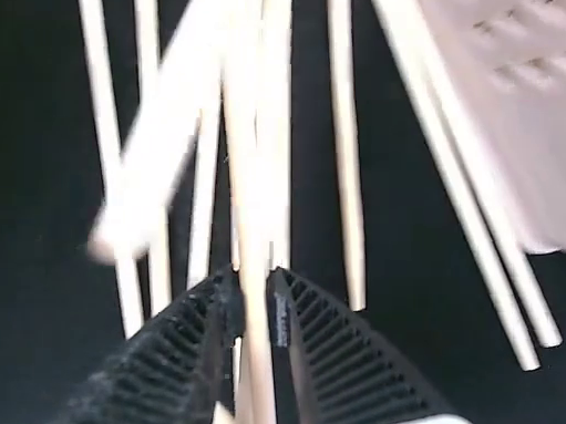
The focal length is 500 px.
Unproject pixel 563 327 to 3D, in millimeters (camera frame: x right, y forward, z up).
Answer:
(124, 221, -51)

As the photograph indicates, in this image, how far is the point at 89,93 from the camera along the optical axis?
174 mm

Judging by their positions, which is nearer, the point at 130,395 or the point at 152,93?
the point at 130,395

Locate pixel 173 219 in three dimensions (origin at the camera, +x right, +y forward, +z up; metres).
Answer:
(-0.040, 0.185, -0.003)

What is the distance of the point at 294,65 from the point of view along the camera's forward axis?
7.30 inches

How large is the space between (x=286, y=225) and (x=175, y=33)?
0.260 ft

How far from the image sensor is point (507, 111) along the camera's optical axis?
0.577ft

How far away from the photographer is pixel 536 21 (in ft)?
0.452

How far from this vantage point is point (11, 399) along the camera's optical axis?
18.0 centimetres

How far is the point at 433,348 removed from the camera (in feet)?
0.688

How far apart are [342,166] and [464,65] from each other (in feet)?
0.186

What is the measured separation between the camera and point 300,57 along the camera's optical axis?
18.5cm

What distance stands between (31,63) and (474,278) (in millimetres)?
185

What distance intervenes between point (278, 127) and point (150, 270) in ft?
0.232

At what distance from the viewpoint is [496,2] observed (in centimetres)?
14.7

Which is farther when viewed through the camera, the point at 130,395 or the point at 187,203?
the point at 187,203

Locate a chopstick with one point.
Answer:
(248, 214)
